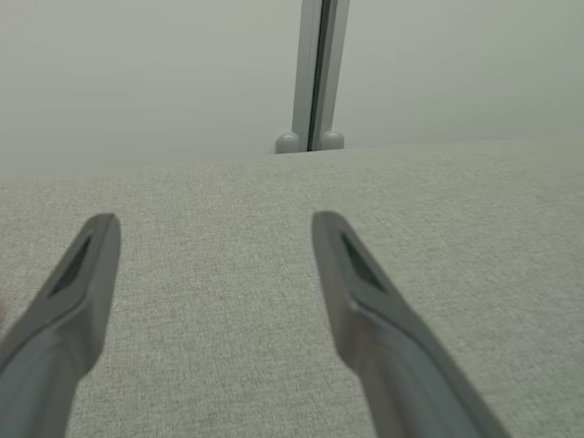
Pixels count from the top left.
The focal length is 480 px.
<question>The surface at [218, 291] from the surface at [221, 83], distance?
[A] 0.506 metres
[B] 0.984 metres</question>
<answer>[A]</answer>
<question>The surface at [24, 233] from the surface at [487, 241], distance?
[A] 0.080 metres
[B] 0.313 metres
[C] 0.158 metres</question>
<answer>[B]</answer>
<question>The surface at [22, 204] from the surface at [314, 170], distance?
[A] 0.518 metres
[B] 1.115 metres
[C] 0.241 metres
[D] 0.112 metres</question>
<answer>[C]</answer>
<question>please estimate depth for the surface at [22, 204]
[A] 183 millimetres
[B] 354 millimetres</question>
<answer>[B]</answer>
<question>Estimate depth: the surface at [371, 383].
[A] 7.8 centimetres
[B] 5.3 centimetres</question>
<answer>[A]</answer>
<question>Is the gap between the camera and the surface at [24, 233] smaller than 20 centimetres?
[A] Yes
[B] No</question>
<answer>[B]</answer>
